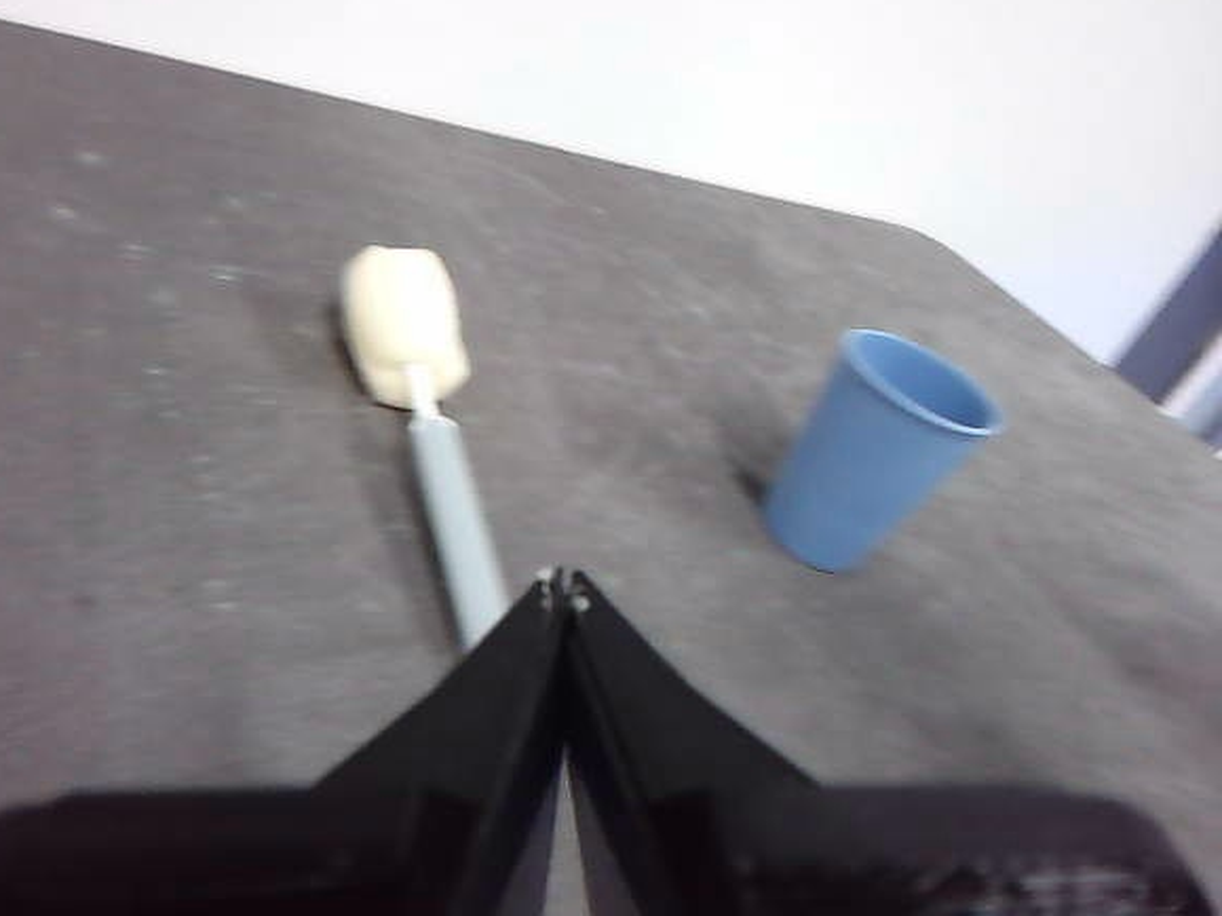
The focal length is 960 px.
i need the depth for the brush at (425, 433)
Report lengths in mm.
418 mm.
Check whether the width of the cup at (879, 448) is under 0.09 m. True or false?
True.
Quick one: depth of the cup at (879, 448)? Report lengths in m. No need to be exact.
0.45 m.
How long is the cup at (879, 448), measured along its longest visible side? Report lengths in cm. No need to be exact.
13 cm.
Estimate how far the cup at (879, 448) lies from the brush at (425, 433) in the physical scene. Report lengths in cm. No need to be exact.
21 cm.
